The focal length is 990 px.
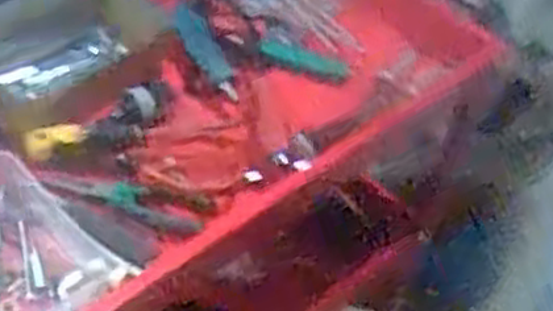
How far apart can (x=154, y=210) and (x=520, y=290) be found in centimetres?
89.1

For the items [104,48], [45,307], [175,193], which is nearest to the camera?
[45,307]

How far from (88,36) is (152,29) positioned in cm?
6.5

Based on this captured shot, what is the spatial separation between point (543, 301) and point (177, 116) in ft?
2.823

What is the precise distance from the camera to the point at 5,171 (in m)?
0.849

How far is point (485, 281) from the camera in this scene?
65.16 inches

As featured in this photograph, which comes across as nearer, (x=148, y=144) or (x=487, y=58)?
(x=148, y=144)

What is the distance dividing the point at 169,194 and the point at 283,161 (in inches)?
4.48

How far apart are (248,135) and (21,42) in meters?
0.249

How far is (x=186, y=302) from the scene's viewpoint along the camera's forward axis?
1.077m

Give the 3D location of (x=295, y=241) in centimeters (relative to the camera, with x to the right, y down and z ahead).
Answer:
(2.0, 9.3, 108.1)

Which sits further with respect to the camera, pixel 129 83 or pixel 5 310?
pixel 129 83

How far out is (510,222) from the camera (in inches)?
66.64

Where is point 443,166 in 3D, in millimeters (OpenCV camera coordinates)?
(204, 13, 1236)

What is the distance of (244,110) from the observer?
1.019 m

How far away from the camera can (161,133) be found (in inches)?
37.54

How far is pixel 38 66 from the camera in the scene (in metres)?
0.990

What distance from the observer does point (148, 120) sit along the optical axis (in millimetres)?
947

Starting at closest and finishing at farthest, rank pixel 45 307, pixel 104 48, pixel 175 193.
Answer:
pixel 45 307 → pixel 175 193 → pixel 104 48

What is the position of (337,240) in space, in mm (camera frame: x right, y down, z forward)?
(67, 93, 1102)

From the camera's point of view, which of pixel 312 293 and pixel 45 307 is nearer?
pixel 45 307

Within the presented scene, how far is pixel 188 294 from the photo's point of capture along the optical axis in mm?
1075

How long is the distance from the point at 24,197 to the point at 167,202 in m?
0.131
